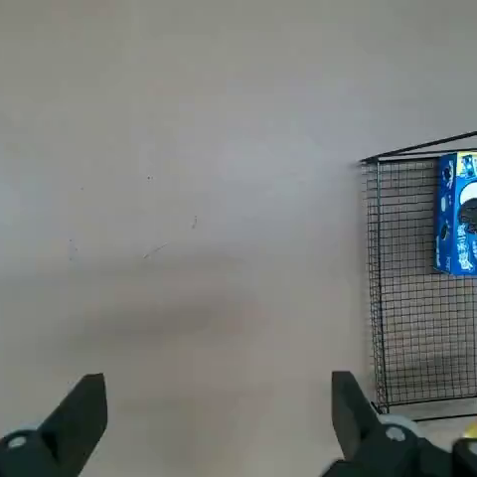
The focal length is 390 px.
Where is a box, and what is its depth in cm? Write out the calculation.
Location: (464, 214)
Opposite edges: (464, 275), (468, 152)
Span in pixels = sqrt((468 - 464)^2 + (275 - 152)^2) = 123 px
True span ≈ 17.0 cm
Depth = focal length * true span / span in pixels = 390 * 17.0 / 123 = 53.9 cm
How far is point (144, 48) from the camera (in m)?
0.563
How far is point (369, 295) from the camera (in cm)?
60.6
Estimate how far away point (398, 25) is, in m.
0.567
